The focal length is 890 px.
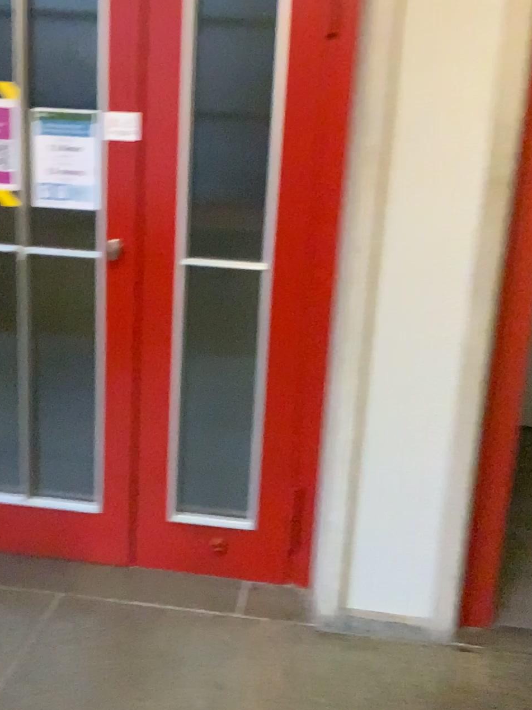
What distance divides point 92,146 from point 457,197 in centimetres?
112

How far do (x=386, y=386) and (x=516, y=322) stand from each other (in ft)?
1.30

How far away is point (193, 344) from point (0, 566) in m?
1.03

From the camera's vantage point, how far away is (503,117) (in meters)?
2.36

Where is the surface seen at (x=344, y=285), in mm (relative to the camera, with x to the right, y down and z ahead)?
(218, -194, 2527)

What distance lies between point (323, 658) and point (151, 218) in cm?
142

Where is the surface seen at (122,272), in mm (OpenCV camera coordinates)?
(-457, -261, 2829)

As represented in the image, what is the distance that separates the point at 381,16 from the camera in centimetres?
233

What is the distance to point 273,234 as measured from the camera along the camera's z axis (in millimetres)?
2743

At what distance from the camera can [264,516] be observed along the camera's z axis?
295 centimetres

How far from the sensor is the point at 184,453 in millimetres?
2942

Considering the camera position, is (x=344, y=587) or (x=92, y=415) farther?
(x=92, y=415)

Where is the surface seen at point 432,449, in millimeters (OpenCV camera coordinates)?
(484, 274, 2628)

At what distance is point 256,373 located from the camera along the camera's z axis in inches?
113

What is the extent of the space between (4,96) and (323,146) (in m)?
1.01

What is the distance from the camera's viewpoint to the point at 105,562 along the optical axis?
304 centimetres

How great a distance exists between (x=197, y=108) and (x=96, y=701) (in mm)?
1713

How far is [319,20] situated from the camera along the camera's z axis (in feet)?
8.44

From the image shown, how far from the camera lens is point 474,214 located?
2.42 meters
